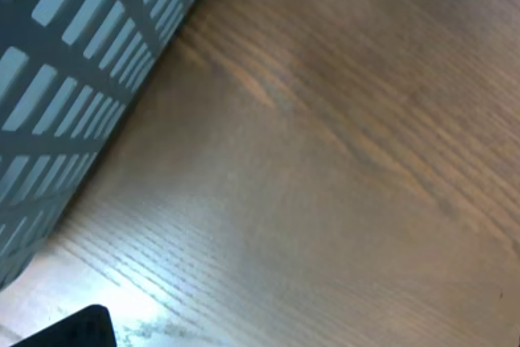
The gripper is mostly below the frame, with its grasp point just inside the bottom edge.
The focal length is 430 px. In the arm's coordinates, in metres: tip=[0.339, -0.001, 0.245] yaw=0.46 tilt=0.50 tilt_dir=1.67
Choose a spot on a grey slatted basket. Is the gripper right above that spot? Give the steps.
Grey slatted basket: at (11, 98)
Going straight down, the gripper lands at: (254, 223)
Gap right in the picture ≈ -0.090 m
Gap up in the picture ≈ 0.060 m
Picture right, in the arm's axes = (cos(yaw), sin(yaw)) = (cos(0.46), sin(0.46)) = (0.896, 0.444)
Picture up, in the arm's axes = (-sin(yaw), cos(yaw)) = (-0.444, 0.896)
Move = gap right × picture right + gap up × picture up = -0.090 × (0.896, 0.444) + 0.060 × (-0.444, 0.896) = (-0.107, 0.014) m
Target = tip + move = (0.339, -0.001) + (-0.107, 0.014) = (0.232, 0.013) m
Length of the move = √((-0.107)² + 0.014²) = 0.108 m
Lined up (within 0.02 m)? 0.108 ≥ 0.02, so no
